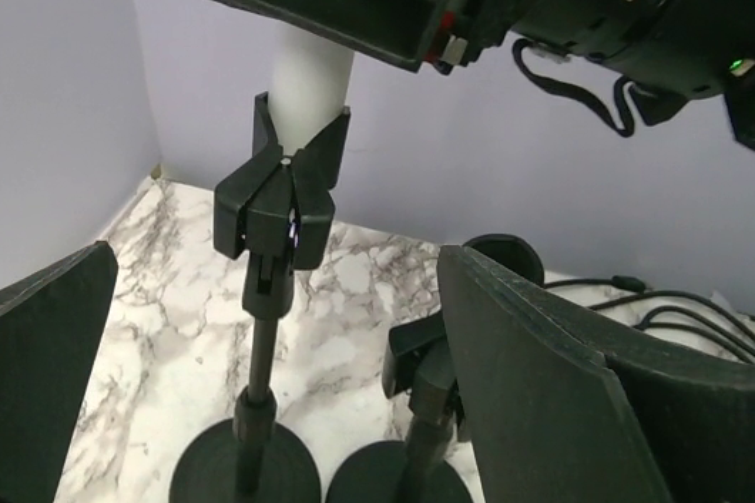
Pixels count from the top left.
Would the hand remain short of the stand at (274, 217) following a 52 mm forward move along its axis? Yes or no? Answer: no
